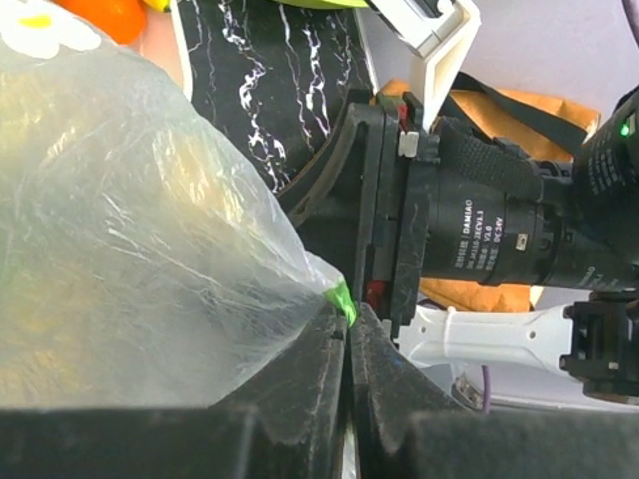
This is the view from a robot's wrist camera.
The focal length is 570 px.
What is the Euclidean distance between the spot at x=503, y=157 and the spot at x=637, y=237 in m? Round it. Return JSON. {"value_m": 0.06}
Tell me the depth offset from the spot at x=637, y=237 to the spot at x=503, y=157. (in m) Round it. Return JSON. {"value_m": 0.04}
What's the depth of the spot at x=418, y=354 in this frame in m? Round it. Return JSON. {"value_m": 0.59}
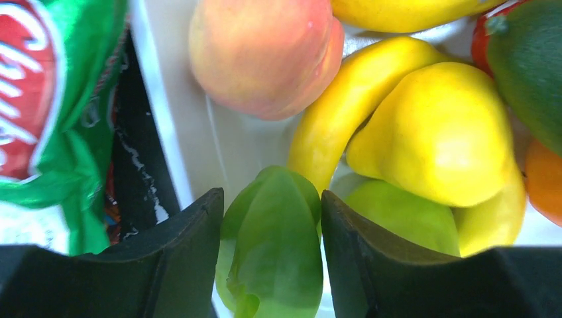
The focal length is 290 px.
What is the Euclidean distance between the green toy fruit @ x=275, y=245 and the banana @ x=344, y=112 in m? Round it. Return JSON. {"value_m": 0.09}
Tell me the depth offset from the green toy fruit @ x=275, y=245 to the banana @ x=344, y=112. (in m) Round it. Return JSON. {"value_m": 0.04}
What's the depth of the yellow pear @ x=437, y=132 in this frame in m? Round it. Return JSON. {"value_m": 0.12}
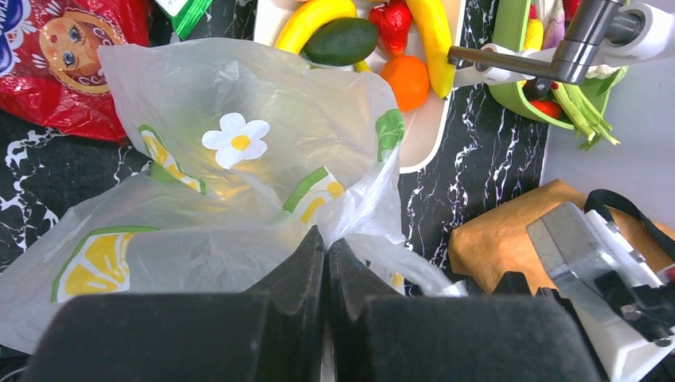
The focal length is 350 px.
What is the Euclidean distance between the spot at x=25, y=238 and the spot at x=635, y=254 in m? Round it. Return JSON. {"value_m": 0.49}
What's the depth of the spot at x=673, y=186 in this frame in m? Round it. Return JSON. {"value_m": 0.57}
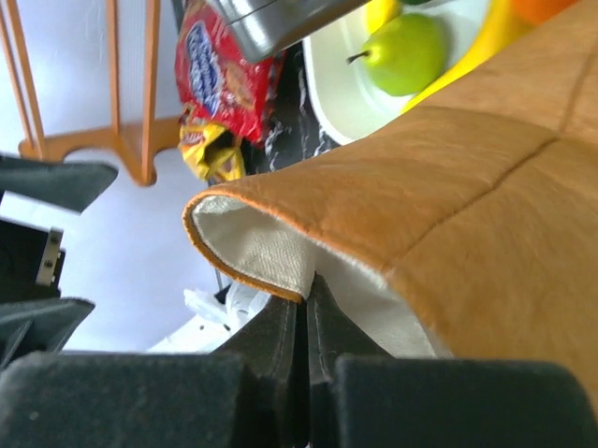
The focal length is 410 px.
What is the Euclidean distance between the spot at x=179, y=23 and the tote @ x=519, y=187 in m? Round it. Return JSON. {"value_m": 0.66}
What's the depth of the tote @ x=519, y=187 in this frame in m? Round it. Return JSON. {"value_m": 0.14}
